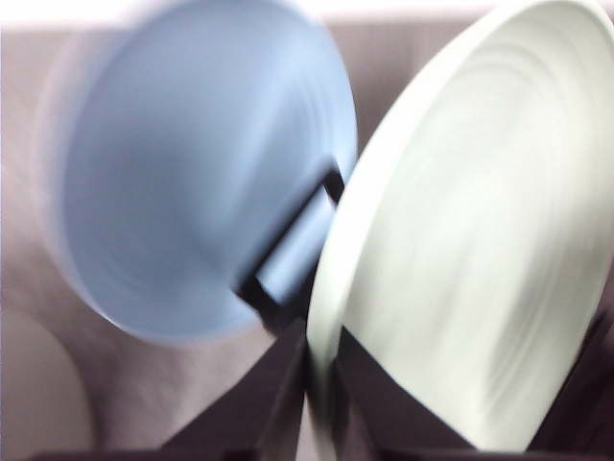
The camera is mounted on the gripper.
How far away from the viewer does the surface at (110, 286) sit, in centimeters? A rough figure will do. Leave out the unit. 24
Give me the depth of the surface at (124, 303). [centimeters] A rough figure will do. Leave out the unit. 24
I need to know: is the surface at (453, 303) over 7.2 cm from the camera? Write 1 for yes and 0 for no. 1
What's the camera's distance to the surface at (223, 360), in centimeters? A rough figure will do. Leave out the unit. 33
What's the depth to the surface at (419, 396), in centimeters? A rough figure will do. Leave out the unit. 16
